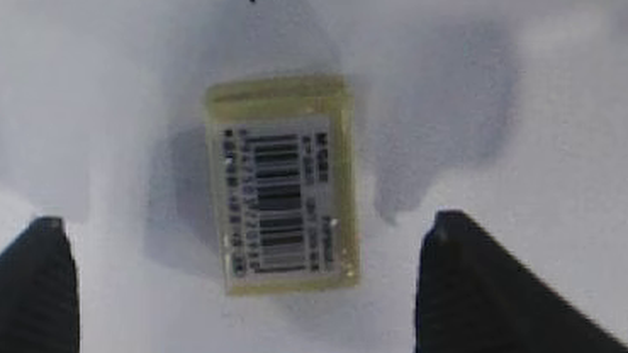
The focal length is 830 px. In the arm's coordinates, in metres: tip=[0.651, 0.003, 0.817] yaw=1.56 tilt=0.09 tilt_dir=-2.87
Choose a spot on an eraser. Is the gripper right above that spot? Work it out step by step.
Eraser: pixel (280, 180)
Going straight down, the gripper lands at: (241, 215)
Error right in the picture ≈ 0.006 m
Error up in the picture ≈ 0.005 m
Picture right, in the arm's axes = (cos(yaw), sin(yaw)) = (cos(1.56), sin(1.56)) = (0.011, 1.000)
Picture up, in the arm's axes = (-sin(yaw), cos(yaw)) = (-1.000, 0.011)
Move = error right * picture right + error up * picture up = 0.006 * (0.011, 1.000) + 0.005 * (-1.000, 0.011) = (-0.005, 0.006) m
Goal = tip + move = (0.651, 0.003) + (-0.005, 0.006) = (0.646, 0.009) m
Length of the move = sqrt((-0.005)^2 + 0.006^2) = 0.008 m
Lined up (within 0.02 m)? 0.008 < 0.02, so yes
